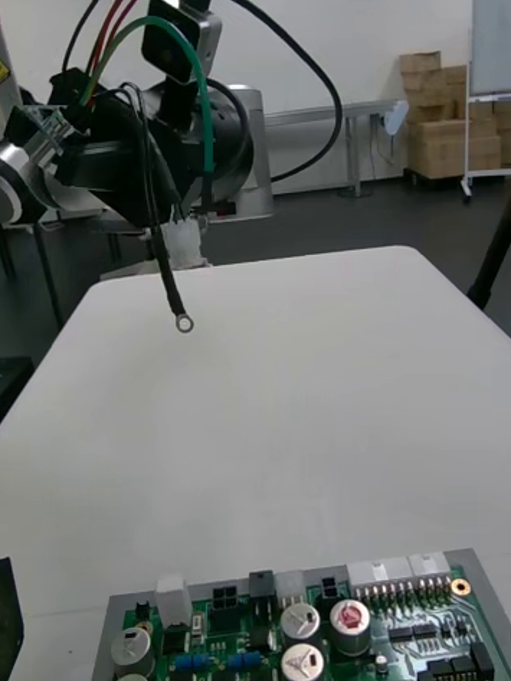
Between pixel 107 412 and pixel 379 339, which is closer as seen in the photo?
pixel 107 412

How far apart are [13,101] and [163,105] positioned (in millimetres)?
256

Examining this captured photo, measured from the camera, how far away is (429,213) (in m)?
4.356

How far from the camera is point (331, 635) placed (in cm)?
26.0

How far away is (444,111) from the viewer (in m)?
4.657

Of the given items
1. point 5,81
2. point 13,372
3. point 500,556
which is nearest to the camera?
point 500,556

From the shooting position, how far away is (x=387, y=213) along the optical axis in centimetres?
449.8

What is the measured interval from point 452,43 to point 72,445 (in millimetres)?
4924

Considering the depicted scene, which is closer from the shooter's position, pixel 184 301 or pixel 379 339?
pixel 379 339

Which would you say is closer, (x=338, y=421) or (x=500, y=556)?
(x=500, y=556)

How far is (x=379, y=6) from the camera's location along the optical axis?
4334 millimetres

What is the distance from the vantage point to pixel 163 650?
0.269 metres

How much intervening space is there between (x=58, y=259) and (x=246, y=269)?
3.328 m

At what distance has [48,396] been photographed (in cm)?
82.0

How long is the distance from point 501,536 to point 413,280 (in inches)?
25.88

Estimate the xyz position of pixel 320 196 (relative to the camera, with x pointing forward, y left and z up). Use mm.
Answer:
(5292, -616, 1373)

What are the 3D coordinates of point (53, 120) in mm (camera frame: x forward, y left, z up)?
(303, 110, 120)

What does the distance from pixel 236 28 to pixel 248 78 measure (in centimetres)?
39.1

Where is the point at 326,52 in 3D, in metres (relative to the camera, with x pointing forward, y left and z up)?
(4.460, -0.576, 2.363)

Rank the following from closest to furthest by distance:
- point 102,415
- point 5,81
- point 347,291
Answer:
point 5,81, point 102,415, point 347,291

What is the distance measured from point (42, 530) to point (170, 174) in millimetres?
394

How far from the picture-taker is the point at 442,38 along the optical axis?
14.557 feet

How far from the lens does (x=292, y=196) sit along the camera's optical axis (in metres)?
5.385
